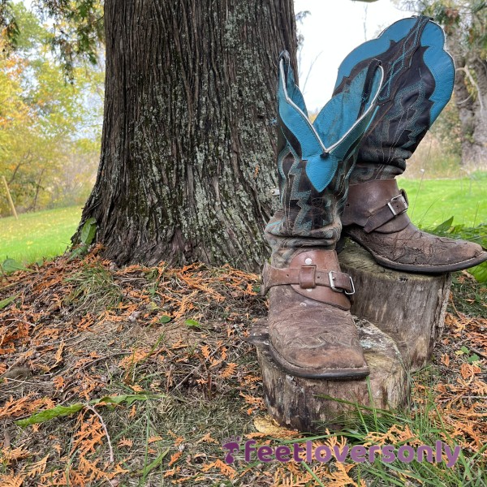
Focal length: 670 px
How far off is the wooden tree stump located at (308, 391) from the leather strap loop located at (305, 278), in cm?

About 13.2 cm apart.

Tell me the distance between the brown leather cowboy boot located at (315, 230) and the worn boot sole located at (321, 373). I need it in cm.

Best guess: 17.8 cm.

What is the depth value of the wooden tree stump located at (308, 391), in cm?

About 66.6 cm.

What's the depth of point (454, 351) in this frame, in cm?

Close to 85.4 cm.

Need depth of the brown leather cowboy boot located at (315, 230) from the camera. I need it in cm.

It's about 76.2 cm away.

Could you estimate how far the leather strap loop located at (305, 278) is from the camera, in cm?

I'd estimate 74.3 cm.

